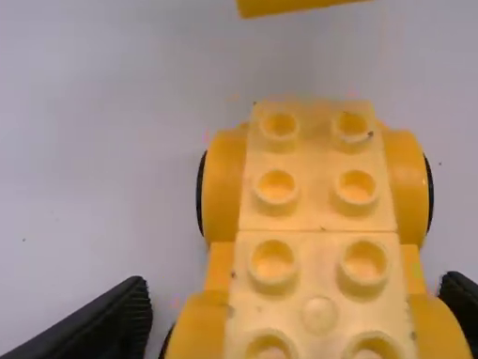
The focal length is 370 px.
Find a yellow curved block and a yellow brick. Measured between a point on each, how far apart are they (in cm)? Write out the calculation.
Yellow curved block: pixel (407, 167), depth ~ 8.5 cm
Yellow brick: pixel (320, 315), depth ~ 6.1 cm
Difference in the image plane ~ 3.3 cm
Depth difference = 8.5 - 6.1 = 2.4 cm
Total distance = sqrt(difference in the image plane**2 + depth difference**2) = sqrt(3.3**2 + 2.4**2) = 4.1 cm
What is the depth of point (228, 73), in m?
0.160
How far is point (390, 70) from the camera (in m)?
0.161
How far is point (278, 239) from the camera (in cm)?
6.8
